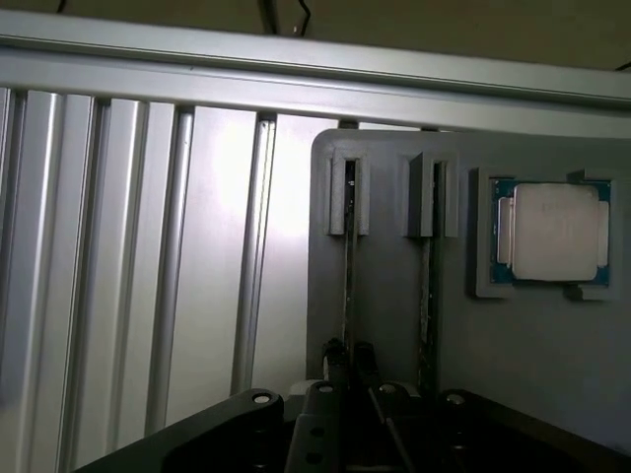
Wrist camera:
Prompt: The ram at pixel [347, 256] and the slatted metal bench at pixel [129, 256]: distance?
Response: approx. 10cm

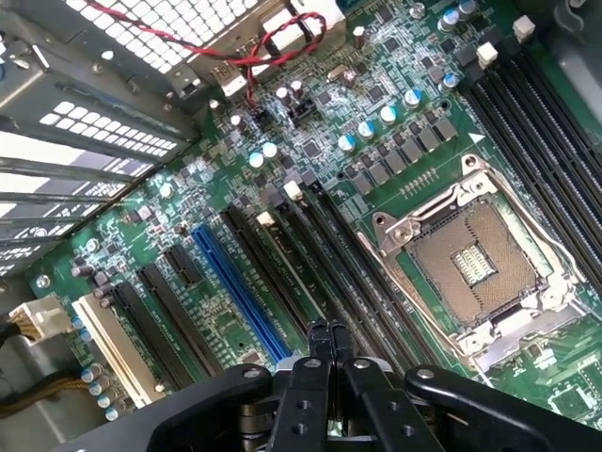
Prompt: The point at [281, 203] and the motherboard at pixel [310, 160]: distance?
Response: approx. 3cm

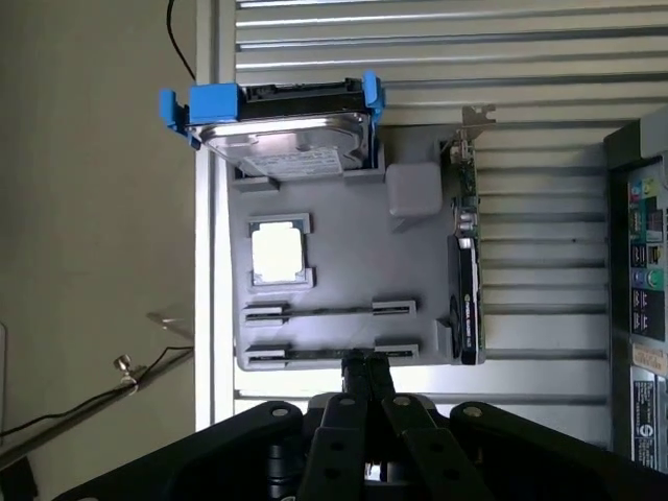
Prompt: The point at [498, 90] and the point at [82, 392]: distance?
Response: approx. 142cm

